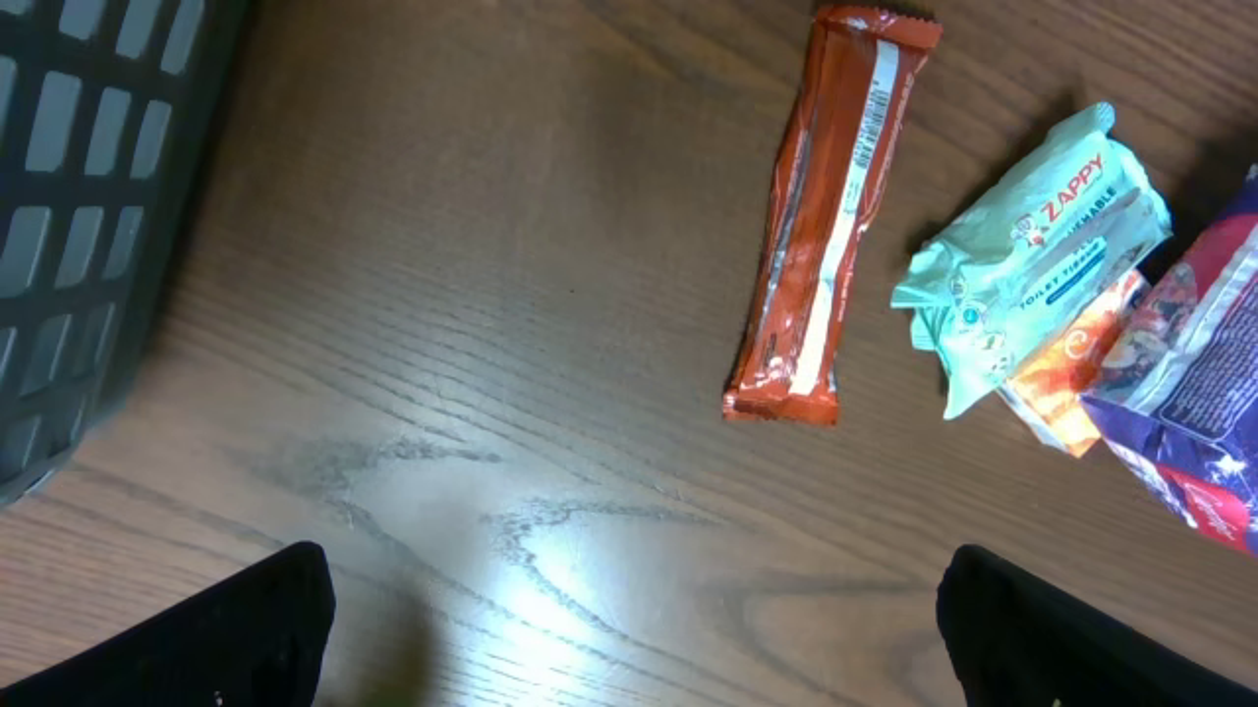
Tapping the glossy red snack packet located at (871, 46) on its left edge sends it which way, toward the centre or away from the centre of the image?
away from the centre
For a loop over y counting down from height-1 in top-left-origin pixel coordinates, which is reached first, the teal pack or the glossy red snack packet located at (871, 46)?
the teal pack
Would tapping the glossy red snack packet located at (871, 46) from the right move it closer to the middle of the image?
yes
